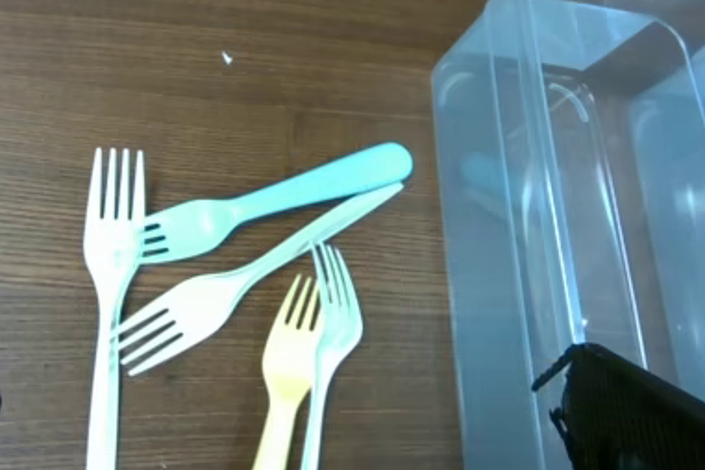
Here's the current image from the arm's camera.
Q1. If you edit the photo so the white fork at (115, 221) and the yellow fork at (291, 346) trade places, would the yellow fork at (291, 346) then be on the right or left of the white fork at (115, 221)?
A1. Left.

Q2. Does moving the white fork at (115, 221) a short way to the left in the image take it farther from the yellow fork at (291, 346)?
A2. Yes.

